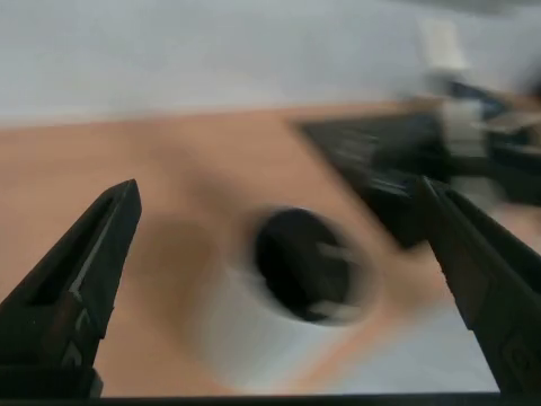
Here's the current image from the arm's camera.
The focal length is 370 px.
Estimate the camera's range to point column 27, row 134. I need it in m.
0.567 m
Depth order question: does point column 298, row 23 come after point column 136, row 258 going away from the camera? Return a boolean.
true
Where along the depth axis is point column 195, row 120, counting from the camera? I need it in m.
0.779 m
